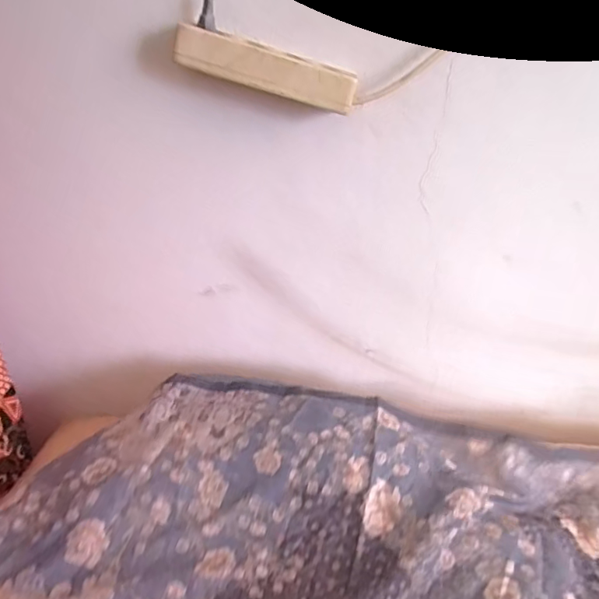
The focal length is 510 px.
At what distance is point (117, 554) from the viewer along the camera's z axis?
60.7cm

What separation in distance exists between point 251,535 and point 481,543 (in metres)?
0.267

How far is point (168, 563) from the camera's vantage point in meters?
0.605

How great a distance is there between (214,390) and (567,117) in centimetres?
58.5

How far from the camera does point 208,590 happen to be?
1.881 feet

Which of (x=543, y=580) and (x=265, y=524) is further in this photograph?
(x=265, y=524)

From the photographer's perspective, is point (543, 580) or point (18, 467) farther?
point (18, 467)

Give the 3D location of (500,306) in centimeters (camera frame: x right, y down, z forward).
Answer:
(29.7, 1.0, 75.8)

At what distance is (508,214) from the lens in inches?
26.91

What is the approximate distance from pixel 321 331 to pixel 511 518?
36.8cm

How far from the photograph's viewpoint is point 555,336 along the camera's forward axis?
776 millimetres

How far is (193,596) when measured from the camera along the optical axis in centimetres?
56.7

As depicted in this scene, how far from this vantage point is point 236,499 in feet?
2.103

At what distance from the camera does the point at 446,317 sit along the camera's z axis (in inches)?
30.43

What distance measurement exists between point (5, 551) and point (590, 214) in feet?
2.738

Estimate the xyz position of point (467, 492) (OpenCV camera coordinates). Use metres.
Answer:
(0.205, 0.235, 0.627)

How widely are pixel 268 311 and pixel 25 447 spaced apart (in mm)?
450

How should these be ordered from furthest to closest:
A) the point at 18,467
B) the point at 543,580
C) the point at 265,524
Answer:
the point at 18,467
the point at 265,524
the point at 543,580

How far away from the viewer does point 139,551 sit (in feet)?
2.000

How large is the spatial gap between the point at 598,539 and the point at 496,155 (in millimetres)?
499

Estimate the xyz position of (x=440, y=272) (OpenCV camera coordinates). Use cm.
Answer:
(20.2, -3.8, 73.4)

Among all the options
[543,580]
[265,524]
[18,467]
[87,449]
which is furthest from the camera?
[18,467]
